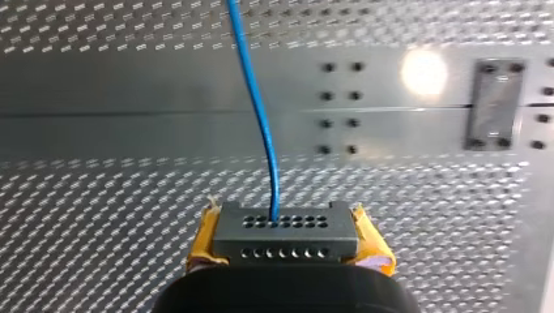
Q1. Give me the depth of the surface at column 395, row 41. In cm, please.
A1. 41.4 centimetres

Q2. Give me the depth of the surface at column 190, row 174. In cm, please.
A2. 45.5 centimetres

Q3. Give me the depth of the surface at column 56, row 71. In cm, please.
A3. 42.2 centimetres

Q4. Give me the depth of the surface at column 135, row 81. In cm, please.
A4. 42.5 centimetres

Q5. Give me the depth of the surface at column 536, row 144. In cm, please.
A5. 44.6 centimetres

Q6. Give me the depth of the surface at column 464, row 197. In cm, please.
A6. 46.5 centimetres

